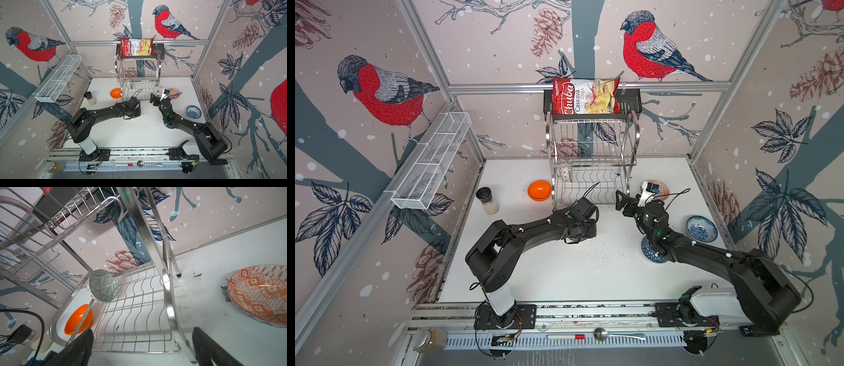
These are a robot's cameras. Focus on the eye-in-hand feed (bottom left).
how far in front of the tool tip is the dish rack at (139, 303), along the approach Approx. 8.7 inches
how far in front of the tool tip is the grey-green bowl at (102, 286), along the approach Approx. 11.3 inches
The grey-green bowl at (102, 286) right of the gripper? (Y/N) N
